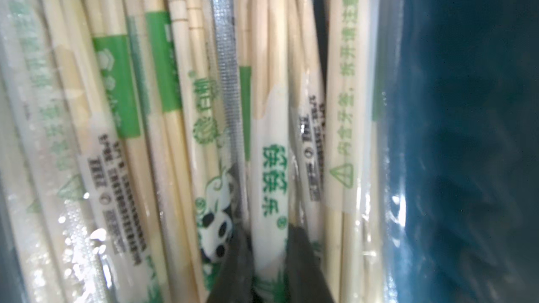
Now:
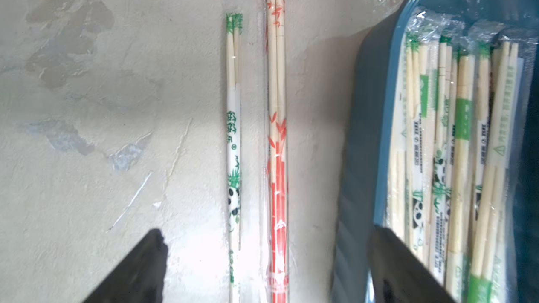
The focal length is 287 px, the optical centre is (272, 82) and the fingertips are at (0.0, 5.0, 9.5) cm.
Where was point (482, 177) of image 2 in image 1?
[319, 229]
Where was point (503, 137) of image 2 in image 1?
[347, 145]
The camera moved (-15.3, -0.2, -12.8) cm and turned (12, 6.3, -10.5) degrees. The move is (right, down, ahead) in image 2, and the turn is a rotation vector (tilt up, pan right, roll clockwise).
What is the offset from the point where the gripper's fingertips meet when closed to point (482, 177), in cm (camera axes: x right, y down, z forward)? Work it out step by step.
Same point in image 1: (319, 229)
Lens distortion: small
With the camera's turn undone = (319, 229) rotated by (-12, -6.3, 10.5) degrees = (254, 318)
Parallax in x = 254 - 482 = -228 px
Pixels from centre = 254 - 272 = -18 px
Depth = (focal length * move right - pixels from centre * move ahead) / parallax = (287 * (-15.3) - (-18) * (-12.8)) / (-228) = (-4391.1 - 230.4) / (-228) = -4621.5 / (-228) = 20.3 cm
Right of the camera ~ 14.9 cm
Down from the camera ~ 6.4 cm
Offset = (right, down, depth) - fingertips = (14.9, 6.4, 20.3) - (0.0, 5.0, 9.5) = (14.9, 1.4, 10.8) cm
Is that point where the fingertips would close? no
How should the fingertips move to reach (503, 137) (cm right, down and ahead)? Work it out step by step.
Same point in image 1: (347, 145)
Lens distortion: small
With the camera's turn undone = (347, 145) rotated by (-12, -6.3, 10.5) degrees = (300, 221)
Parallax in x = 300 - 503 = -203 px
Pixels from centre = 300 - 272 = 28 px
Depth = (focal length * move right - pixels from centre * move ahead) / parallax = (287 * (-15.3) - 28 * (-12.8)) / (-203) = (-4391.1 - (-358.4)) / (-203) = -4032.7 / (-203) = 19.9 cm
Right of the camera ~ 16.1 cm
Down from the camera ~ 3.6 cm
Offset = (right, down, depth) - fingertips = (16.1, 3.6, 19.9) - (0.0, 5.0, 9.5) = (16.1, -1.4, 10.4) cm
Is that point where the fingertips would close? no
